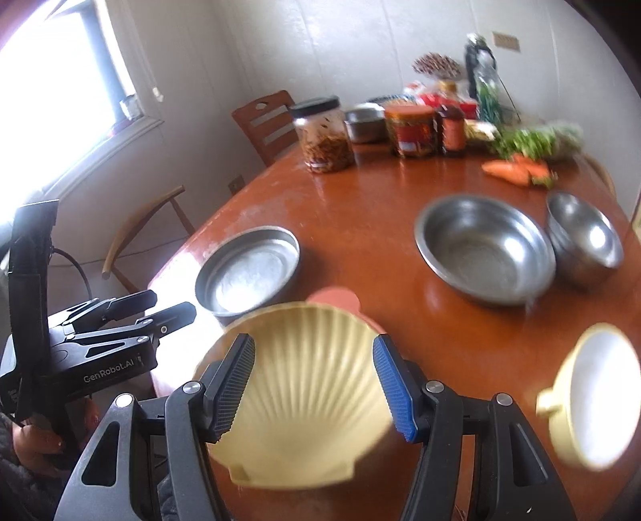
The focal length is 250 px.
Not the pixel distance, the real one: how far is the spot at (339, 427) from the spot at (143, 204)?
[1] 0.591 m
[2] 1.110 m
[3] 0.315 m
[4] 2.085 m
[2] 1.110 m
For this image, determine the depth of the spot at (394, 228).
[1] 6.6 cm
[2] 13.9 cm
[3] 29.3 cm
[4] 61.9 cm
[3] 29.3 cm
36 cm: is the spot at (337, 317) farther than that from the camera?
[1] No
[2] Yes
[1] No
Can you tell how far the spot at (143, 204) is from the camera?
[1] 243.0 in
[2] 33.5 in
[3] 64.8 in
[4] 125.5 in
[2] 33.5 in
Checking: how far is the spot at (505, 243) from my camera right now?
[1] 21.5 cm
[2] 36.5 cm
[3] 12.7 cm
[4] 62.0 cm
[1] 21.5 cm
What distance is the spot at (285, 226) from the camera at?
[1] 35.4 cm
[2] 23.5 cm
[1] 35.4 cm
